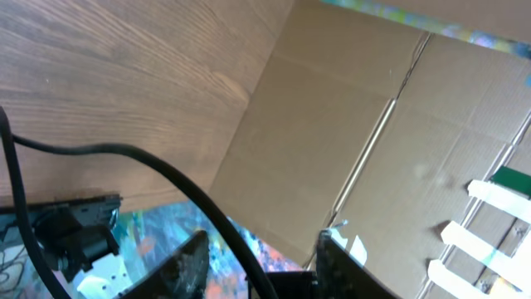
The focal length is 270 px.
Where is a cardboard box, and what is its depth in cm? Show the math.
Position in the image: (345, 52)
Endpoints: (254, 91), (465, 184)
Span in pixels = √((465 - 254)² + (184 - 91)²) = 231 px
Actual span ≈ 69.8 cm
Depth = focal length × actual span / span in pixels = 270 × 69.8 / 231 = 81.6 cm
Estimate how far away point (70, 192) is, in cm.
53.5
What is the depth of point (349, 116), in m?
0.846
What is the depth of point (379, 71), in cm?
81.6
